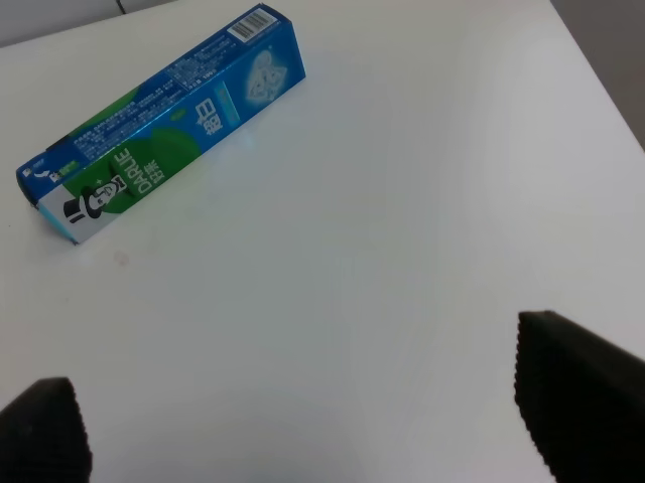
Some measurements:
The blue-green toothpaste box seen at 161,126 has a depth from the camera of 46.9 cm.
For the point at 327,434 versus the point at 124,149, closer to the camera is the point at 327,434.
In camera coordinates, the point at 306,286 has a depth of 42.8 cm.
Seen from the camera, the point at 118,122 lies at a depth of 46.3 cm.
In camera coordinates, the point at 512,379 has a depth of 37.1 cm.
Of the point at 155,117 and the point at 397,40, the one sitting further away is the point at 397,40.
